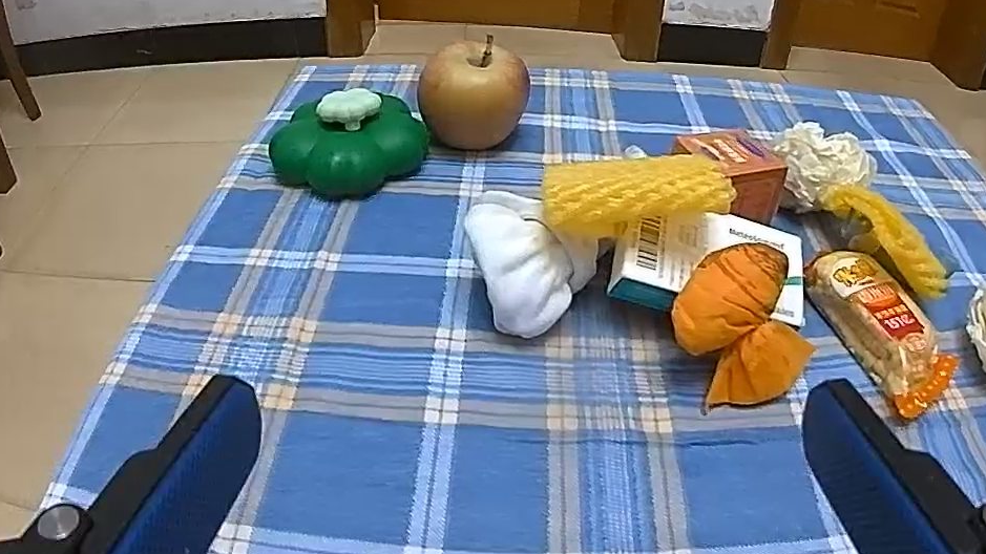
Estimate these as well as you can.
Operator: Is the apple broader than 50 mm? (Y/N)
Robot: Y.
Operator: The small orange carton at x=756, y=172 is where the green flower-shaped container at x=336, y=158 has to end up. Which way does it move, left or right?
Robot: right
Operator: Relative to the apple at x=477, y=87, where is the small orange carton at x=756, y=172 along the camera's left/right, up/down and forward/back axes? In millimetres, please.
Robot: 146 right, then 51 down, then 54 back
